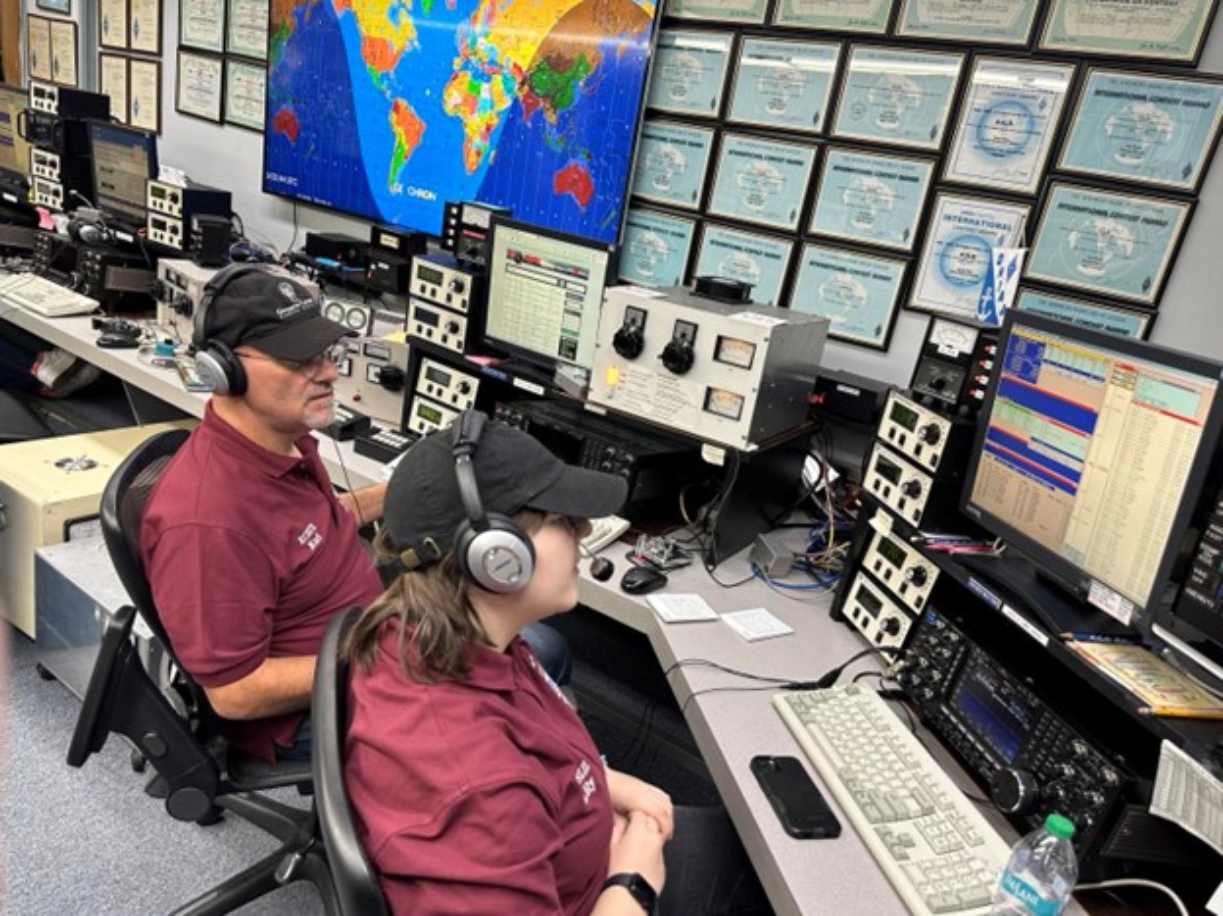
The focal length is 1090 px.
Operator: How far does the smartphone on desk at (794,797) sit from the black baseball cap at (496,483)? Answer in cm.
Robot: 55.3 cm.
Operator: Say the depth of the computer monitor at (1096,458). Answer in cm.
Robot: 136.1 cm.
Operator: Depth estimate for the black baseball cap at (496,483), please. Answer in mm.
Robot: 1115 mm.
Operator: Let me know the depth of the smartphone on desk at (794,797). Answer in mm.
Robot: 1321 mm.
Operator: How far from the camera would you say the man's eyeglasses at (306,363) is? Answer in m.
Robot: 1.575 m.
